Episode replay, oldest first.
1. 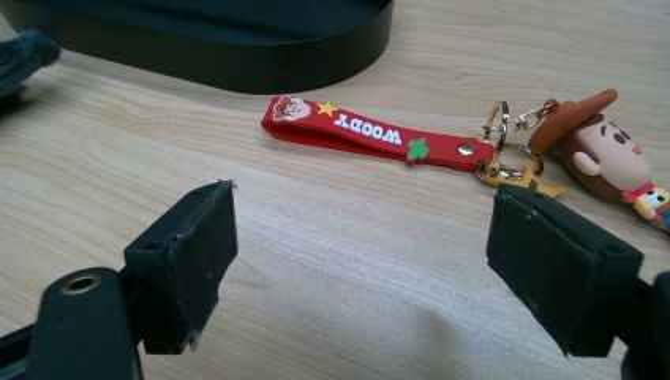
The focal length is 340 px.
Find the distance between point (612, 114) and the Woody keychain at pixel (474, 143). approx 8.9 centimeters
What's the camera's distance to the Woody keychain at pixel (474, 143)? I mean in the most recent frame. It's roughly 16.0 centimeters from the lens.
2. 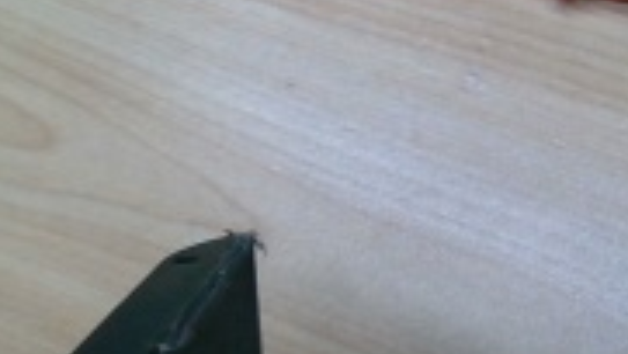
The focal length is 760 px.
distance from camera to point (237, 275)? The depth is 9.3 centimeters.
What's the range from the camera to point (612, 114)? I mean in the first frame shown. 18.4 centimeters or so.
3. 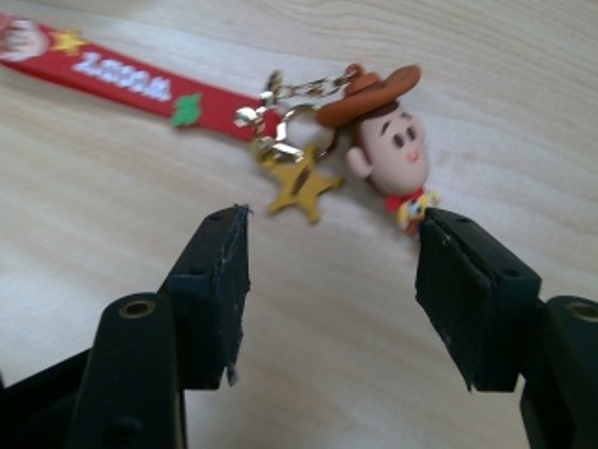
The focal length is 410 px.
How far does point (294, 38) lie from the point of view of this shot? Approximately 16.8 centimeters.
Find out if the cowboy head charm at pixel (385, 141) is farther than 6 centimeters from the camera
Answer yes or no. Yes.
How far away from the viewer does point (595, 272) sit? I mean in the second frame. Its depth is about 13.2 centimeters.
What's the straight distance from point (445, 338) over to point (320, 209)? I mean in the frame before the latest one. I'd say 3.5 centimeters.
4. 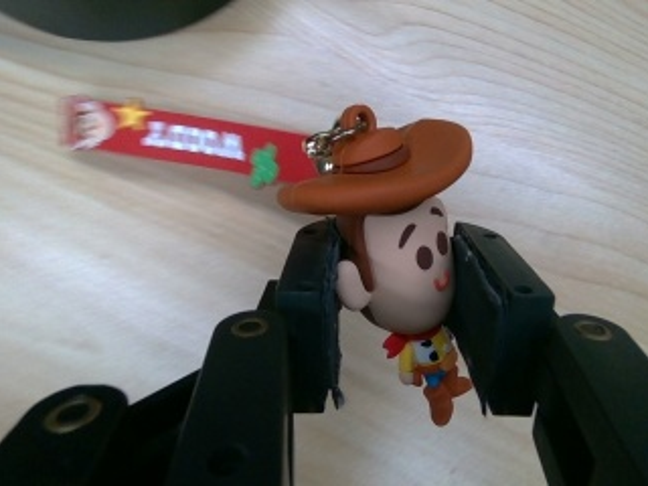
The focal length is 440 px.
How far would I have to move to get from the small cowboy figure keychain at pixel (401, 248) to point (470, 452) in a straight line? About 11.6 centimeters.
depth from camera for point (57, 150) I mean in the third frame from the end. 16.3 centimeters from the camera.
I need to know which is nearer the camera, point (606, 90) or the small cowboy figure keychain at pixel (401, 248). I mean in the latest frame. The small cowboy figure keychain at pixel (401, 248) is closer.
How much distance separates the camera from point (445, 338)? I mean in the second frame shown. The depth is 13.1 centimeters.
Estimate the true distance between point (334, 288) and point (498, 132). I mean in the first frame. My estimate is 11.7 centimeters.
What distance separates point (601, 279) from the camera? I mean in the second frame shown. Approximately 13.1 centimeters.
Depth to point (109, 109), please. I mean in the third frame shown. 15.7 centimeters, roughly.
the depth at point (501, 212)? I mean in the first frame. That's 8.8 centimeters.
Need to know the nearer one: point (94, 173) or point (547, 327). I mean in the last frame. Going with point (547, 327).
